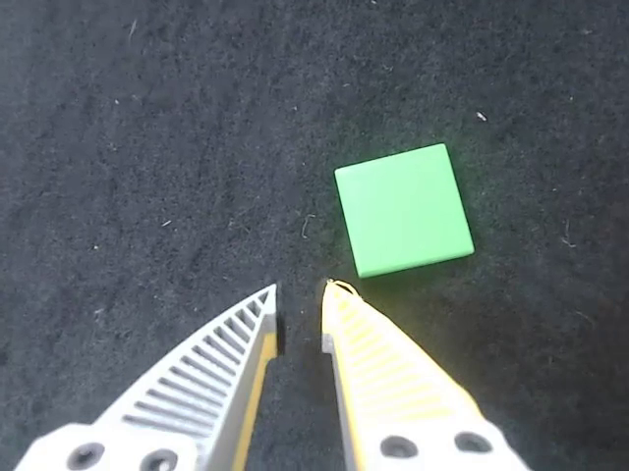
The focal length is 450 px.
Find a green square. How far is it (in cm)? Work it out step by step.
Position in the image: (403, 208)
Edges: (346, 225), (460, 197)
Span in the image = √((460 - 346)² + (225 - 197)²) = 117 px
Physical span ≈ 3.5 cm
Depth = focal length × physical span / span in the image = 450 × 3.5 / 117 = 13.5 cm
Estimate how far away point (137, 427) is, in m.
0.08
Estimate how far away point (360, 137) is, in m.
0.15
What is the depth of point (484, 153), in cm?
14.4
